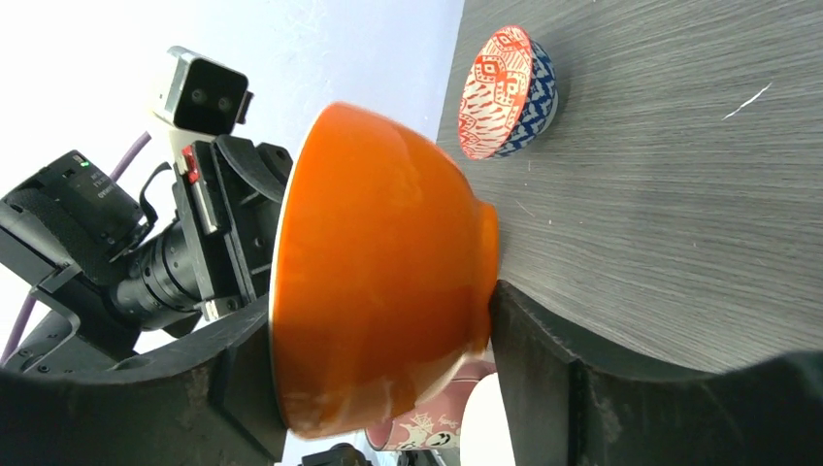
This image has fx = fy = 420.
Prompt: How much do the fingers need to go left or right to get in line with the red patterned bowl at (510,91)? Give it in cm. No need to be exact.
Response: It comes to 9 centimetres right.

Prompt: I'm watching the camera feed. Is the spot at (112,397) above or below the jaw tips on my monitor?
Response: The spot at (112,397) appears below the jaw tips in the picture.

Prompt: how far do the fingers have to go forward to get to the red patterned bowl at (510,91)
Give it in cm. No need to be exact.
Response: 24 centimetres in the pointing direction.

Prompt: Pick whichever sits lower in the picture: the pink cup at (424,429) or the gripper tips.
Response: The pink cup at (424,429) is lower in the picture.

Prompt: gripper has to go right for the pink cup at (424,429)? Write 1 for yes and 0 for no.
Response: 1

